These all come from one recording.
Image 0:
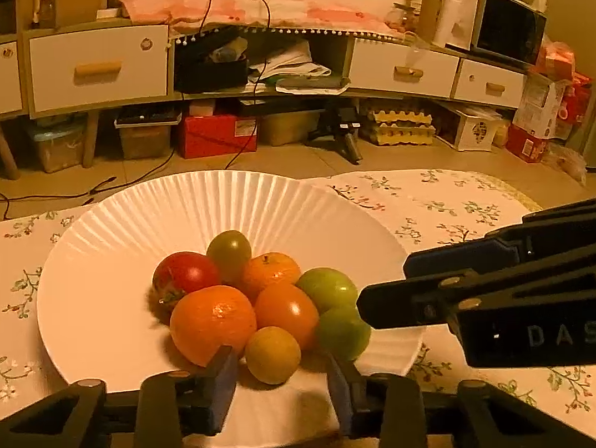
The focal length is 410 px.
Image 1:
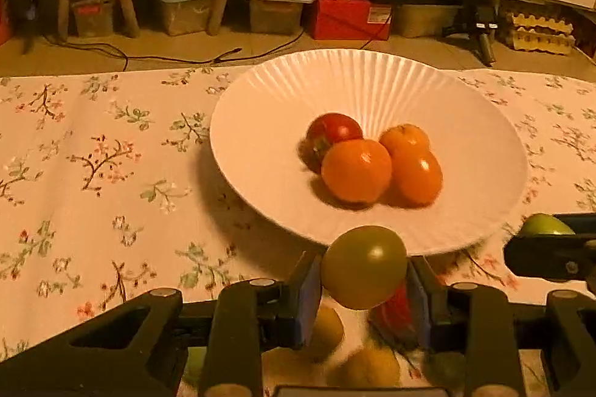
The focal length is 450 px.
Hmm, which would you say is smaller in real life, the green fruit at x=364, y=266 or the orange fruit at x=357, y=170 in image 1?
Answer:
The green fruit.
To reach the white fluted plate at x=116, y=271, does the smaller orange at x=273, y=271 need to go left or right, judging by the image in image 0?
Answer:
Left.
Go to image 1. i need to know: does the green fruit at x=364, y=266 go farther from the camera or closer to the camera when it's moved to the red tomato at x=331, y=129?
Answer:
Farther.
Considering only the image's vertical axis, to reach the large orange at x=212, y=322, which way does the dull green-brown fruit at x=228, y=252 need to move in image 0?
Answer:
Down.
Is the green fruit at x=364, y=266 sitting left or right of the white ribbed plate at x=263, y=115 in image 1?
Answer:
Right.
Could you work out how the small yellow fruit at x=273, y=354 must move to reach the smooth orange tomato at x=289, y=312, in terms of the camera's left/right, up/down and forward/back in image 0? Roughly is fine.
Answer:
1 centimetre to the right / 2 centimetres up / 2 centimetres forward.
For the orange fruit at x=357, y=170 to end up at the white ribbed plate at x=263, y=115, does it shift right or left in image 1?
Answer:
Left.
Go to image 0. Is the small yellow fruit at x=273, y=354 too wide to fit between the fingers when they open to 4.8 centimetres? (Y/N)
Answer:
N.
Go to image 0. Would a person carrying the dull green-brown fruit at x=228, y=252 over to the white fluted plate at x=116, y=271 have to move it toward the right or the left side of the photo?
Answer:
Left.
